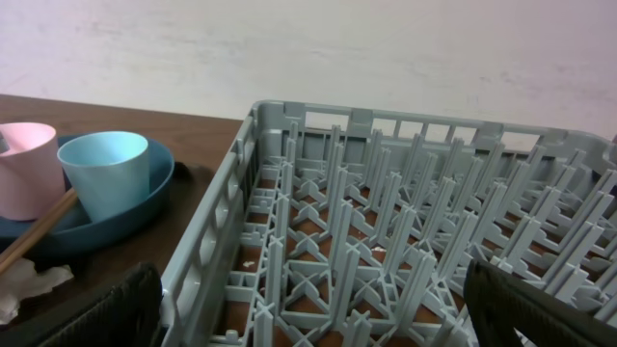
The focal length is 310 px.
Between the pink cup at (31, 168) and the blue plate at (78, 236), which sits farther from the robot's fingertips?
Answer: pink cup
Estimate from the photo: is the blue cup at (93, 154) within 0.7 m of the gripper's fingertips in a straight line?
Answer: yep
